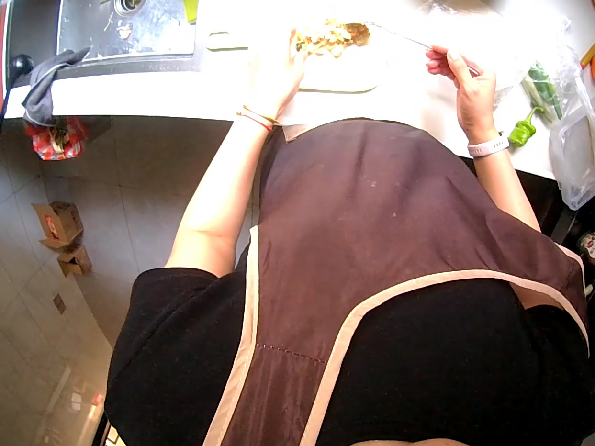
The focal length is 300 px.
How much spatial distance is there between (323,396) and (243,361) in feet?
0.168

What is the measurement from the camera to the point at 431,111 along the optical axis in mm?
440

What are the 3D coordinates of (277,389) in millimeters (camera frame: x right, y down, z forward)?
(-13, 98, 154)

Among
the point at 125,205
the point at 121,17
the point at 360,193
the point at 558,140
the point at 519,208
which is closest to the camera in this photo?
the point at 360,193

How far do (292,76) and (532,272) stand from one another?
353 mm

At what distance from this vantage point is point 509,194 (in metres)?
0.303

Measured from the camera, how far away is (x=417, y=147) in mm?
320

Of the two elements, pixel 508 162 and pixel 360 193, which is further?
pixel 508 162

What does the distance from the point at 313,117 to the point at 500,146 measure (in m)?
0.273

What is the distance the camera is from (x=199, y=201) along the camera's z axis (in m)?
0.361

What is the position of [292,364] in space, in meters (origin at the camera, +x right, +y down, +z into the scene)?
(-0.004, 0.086, 0.164)

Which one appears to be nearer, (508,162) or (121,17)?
(508,162)

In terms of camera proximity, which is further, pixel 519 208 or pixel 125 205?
pixel 125 205

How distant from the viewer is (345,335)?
0.572 ft

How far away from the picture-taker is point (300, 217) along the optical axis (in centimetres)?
24.5

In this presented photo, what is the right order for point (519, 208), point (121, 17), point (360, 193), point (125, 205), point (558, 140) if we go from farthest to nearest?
point (125, 205) > point (121, 17) > point (558, 140) > point (519, 208) > point (360, 193)

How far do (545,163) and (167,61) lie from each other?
771 mm

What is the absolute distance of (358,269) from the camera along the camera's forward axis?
0.202 metres

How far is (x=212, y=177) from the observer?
0.363 metres

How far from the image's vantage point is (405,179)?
277mm

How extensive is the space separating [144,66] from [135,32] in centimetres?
26.1

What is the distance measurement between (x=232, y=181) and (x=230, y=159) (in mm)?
27

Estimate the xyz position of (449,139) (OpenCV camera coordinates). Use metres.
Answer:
(0.261, -0.141, 0.445)
